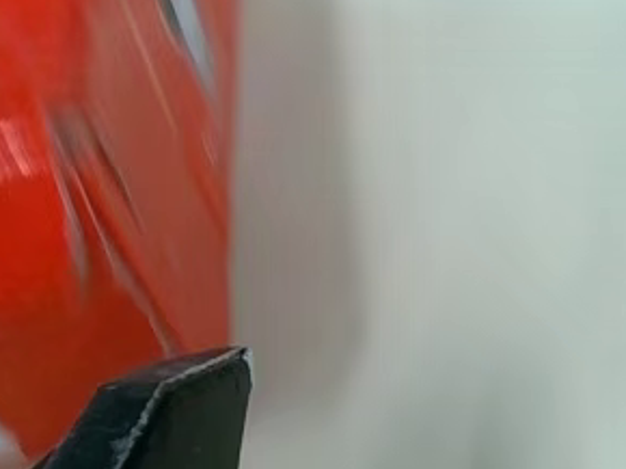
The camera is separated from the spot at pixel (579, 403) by 0.165 meters.
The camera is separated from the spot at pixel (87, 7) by 0.147 meters.
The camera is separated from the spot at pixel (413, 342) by 0.185 meters.
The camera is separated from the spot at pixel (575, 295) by 0.184 meters.
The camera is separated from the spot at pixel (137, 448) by 0.071 meters.
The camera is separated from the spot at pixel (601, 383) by 0.166 meters.
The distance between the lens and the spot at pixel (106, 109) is 0.142 meters.
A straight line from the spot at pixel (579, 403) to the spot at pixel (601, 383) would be 0.006 meters long.
